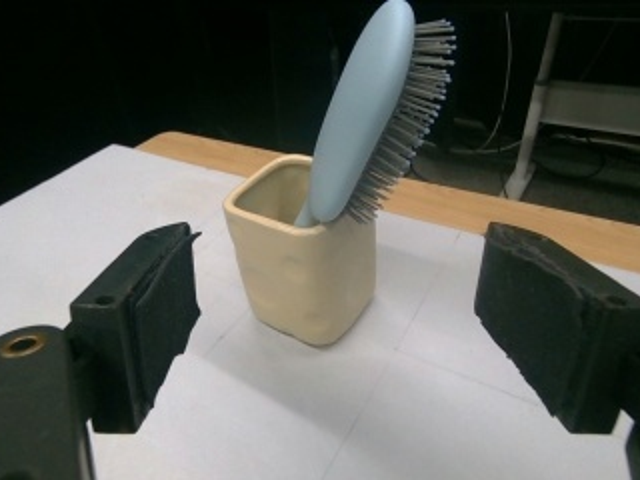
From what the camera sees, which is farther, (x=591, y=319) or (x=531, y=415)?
(x=531, y=415)

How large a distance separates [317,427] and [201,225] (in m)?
0.256

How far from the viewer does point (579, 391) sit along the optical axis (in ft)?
0.247

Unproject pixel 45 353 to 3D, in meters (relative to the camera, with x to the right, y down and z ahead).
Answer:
(-0.041, 0.017, 0.062)

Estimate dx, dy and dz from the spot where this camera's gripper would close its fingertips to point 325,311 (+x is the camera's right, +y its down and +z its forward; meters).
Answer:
(-0.001, 0.038, 0.170)

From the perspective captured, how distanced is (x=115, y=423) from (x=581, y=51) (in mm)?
1750

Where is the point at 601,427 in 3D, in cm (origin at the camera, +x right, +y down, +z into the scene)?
(4.9, 3.2, 7.7)

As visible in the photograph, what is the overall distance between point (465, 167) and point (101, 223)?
5.172 feet

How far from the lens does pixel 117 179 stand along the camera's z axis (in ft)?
1.802

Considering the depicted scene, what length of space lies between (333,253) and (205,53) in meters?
1.444

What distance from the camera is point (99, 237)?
447mm

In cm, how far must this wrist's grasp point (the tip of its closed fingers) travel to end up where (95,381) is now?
6.1

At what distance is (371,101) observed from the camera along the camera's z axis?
0.613 ft

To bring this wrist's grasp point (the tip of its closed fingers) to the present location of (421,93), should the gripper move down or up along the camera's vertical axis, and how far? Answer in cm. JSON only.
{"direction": "up", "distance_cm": 7.3}

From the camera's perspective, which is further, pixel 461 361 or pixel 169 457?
pixel 461 361

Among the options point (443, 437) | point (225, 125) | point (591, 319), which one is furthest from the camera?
point (225, 125)

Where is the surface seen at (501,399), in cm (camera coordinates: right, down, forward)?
(11.1, 9.8, 27.1)

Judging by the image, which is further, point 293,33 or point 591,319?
point 293,33

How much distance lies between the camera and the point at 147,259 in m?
0.083

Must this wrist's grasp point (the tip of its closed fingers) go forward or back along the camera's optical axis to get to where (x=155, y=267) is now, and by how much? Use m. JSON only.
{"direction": "back", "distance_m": 0.032}

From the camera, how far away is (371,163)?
0.215 meters

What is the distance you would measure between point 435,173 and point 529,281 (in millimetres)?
1757

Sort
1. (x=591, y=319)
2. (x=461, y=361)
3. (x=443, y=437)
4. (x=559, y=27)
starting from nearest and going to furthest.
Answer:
(x=591, y=319), (x=443, y=437), (x=461, y=361), (x=559, y=27)

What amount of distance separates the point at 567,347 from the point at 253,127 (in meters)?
1.645

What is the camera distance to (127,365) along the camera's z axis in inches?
2.74

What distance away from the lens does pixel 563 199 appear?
1.568m

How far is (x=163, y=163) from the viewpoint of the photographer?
573 mm
